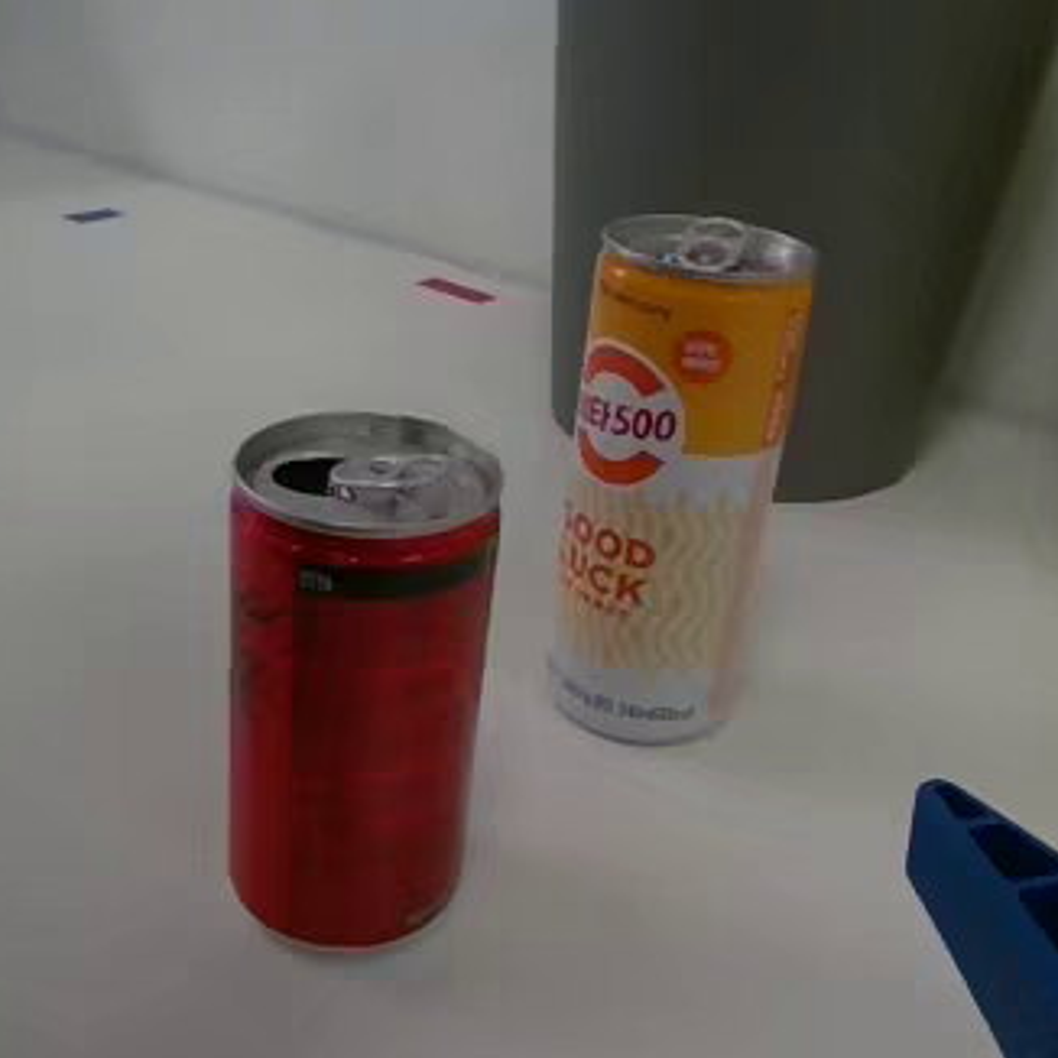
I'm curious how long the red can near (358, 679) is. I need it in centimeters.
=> 11.3
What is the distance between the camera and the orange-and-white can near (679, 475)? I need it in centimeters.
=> 30.8
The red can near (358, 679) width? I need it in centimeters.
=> 4.9
